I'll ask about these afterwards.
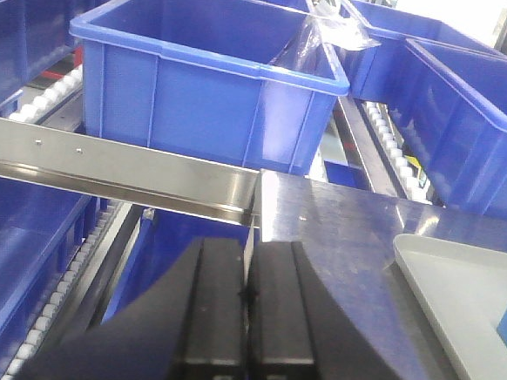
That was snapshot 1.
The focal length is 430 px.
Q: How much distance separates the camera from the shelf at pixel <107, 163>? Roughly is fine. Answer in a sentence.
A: It's 24 inches away.
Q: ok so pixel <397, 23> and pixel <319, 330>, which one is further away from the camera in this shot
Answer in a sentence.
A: Pixel <397, 23> is more distant.
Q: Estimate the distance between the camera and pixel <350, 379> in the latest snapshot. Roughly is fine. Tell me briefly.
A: Around 3 inches.
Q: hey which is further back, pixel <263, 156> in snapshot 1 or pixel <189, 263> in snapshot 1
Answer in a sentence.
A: I think pixel <263, 156> in snapshot 1.
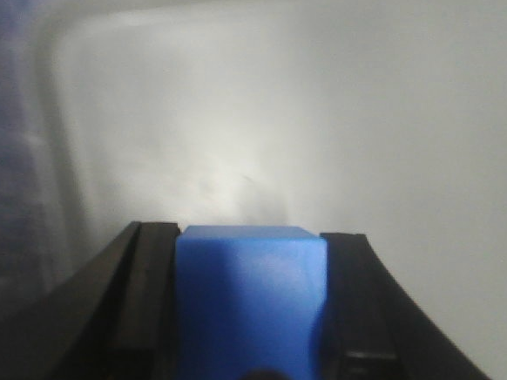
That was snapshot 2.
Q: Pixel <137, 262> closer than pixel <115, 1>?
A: yes
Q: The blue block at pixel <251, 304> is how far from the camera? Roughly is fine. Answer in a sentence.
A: Its depth is about 4 inches.
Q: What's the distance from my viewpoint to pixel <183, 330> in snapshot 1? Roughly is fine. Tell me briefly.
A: About 3 inches from the camera.
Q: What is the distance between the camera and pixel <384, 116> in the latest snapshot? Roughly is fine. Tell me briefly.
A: About 8 inches from the camera.
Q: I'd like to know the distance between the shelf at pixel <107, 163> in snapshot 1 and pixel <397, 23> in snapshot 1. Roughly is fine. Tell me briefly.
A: Roughly 32 inches.
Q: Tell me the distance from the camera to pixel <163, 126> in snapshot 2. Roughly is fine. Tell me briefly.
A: 7 inches or so.
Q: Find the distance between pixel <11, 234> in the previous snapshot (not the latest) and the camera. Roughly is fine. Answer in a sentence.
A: It's about 47 inches away.
